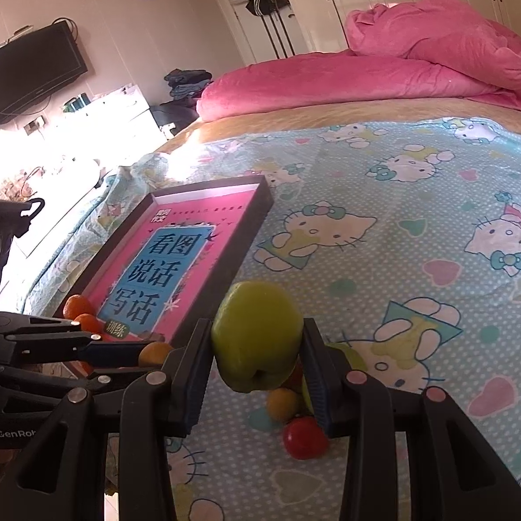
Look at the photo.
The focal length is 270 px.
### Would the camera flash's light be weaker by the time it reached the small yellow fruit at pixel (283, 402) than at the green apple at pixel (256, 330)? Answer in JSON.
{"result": "yes"}

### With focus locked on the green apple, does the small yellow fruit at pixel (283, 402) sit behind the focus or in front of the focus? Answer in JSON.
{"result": "behind the focus"}

